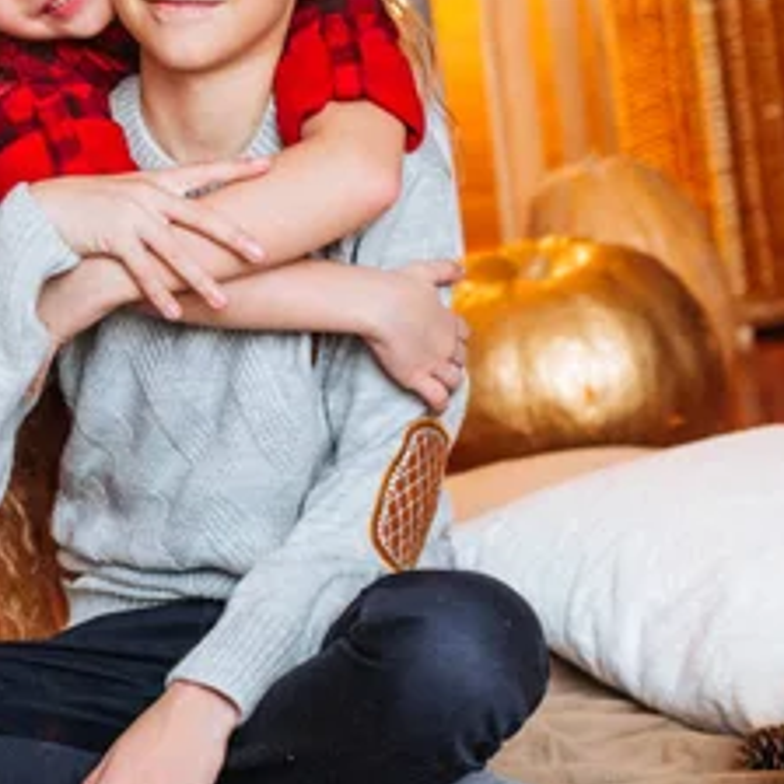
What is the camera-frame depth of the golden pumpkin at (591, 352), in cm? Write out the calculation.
Edge pixels: (468, 362), (725, 362)
Real size parallel to the image plane ≈ 26.6 cm
Size in pixels = 725 - 468 = 257 px
Focal length ≈ 2660 px
Depth = focal length · real size / size in pixels = 2660 · 26.6 / 257 = 275.3 cm
